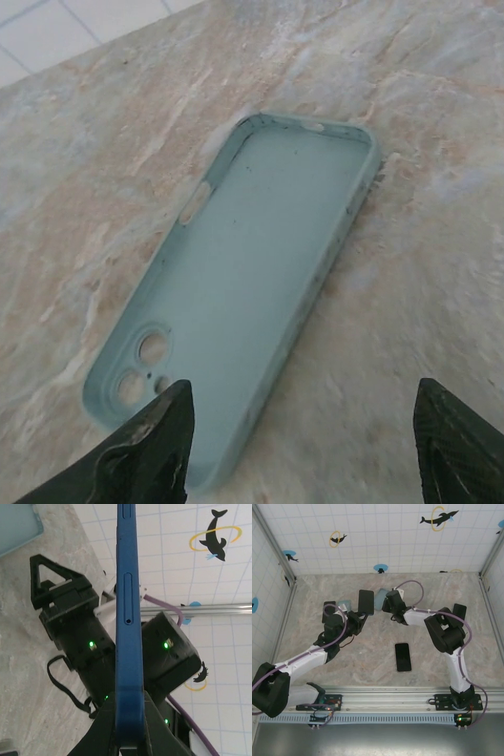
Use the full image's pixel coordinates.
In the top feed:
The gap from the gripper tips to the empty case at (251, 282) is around 8 cm.
